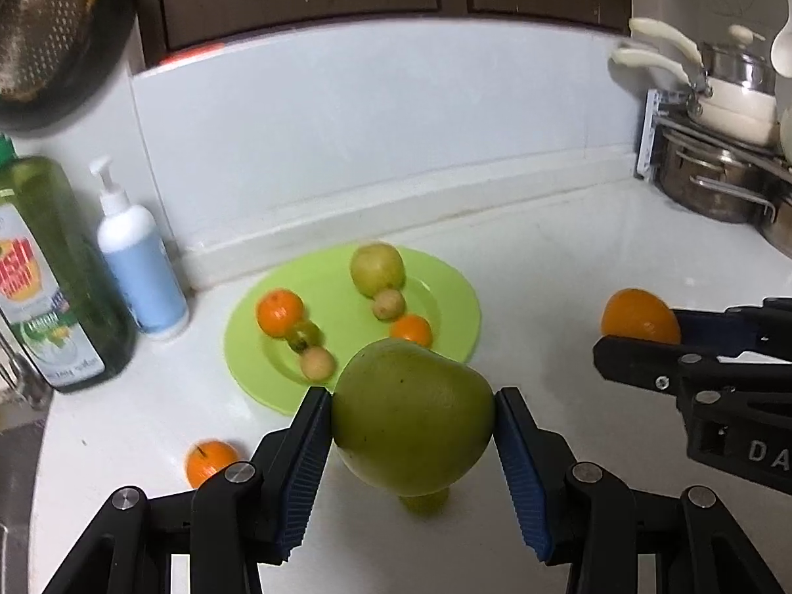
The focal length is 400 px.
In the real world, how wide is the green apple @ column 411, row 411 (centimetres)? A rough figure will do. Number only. 4
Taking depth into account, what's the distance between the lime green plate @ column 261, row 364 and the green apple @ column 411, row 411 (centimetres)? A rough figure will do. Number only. 24
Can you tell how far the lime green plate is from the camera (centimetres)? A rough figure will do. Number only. 30
